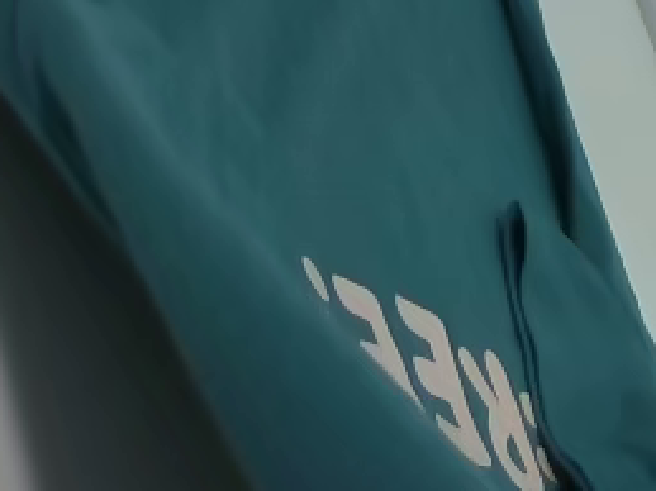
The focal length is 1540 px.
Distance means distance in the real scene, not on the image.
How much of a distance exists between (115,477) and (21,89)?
7.9 centimetres

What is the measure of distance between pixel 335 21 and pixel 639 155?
37.0 cm

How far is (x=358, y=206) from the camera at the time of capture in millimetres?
462

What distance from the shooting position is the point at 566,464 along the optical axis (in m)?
0.515

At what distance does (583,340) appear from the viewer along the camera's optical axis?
58.8 centimetres

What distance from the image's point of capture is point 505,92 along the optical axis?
653 millimetres

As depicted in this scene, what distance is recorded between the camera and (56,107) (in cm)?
31.3

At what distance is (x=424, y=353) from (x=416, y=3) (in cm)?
18.6

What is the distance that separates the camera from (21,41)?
0.315 m

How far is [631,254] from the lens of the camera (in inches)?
28.76

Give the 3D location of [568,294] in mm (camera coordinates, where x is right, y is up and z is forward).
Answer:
(94, -19, 597)

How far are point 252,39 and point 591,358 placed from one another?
0.212 meters

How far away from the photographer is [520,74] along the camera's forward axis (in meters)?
0.692

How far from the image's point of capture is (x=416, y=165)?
20.47 inches

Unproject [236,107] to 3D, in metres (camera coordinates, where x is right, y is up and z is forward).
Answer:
(-0.025, 0.037, 0.418)

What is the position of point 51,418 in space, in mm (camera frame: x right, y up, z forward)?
(-52, -33, 298)

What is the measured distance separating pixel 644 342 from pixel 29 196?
15.12 inches
